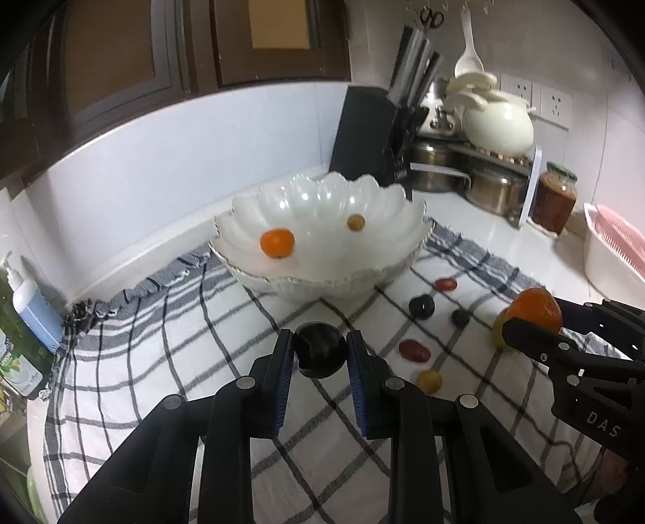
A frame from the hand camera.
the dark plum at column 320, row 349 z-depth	112 mm
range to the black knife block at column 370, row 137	359 mm
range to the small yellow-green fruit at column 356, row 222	367 mm
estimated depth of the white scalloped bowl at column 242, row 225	354 mm
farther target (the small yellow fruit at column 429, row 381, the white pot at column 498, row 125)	the white pot
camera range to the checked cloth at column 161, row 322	269 mm
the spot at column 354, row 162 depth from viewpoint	415 mm
